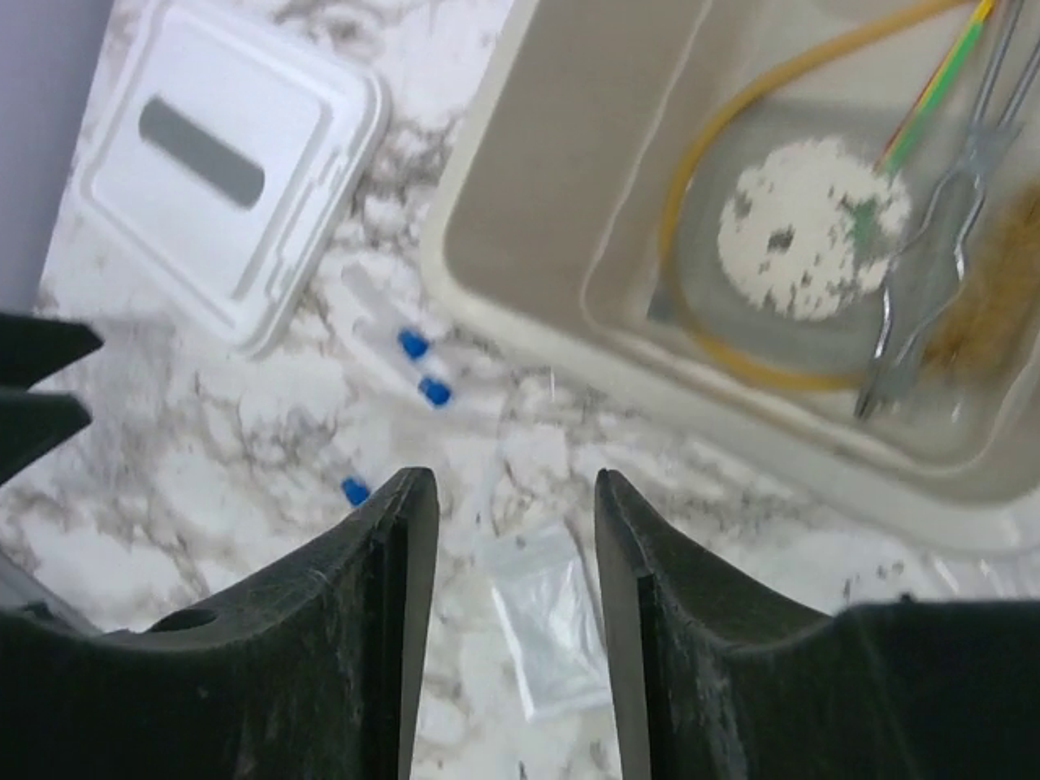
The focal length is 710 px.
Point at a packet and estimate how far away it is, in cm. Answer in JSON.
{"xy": [548, 624], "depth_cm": 37.3}
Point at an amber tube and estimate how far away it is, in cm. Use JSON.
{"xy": [671, 223], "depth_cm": 35.3}
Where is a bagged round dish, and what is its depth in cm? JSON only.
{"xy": [806, 228], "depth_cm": 30.6}
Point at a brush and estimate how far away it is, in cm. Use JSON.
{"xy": [1008, 268], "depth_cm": 27.5}
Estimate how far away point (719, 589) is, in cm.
8.2
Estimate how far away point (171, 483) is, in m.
0.525
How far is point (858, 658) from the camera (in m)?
0.032
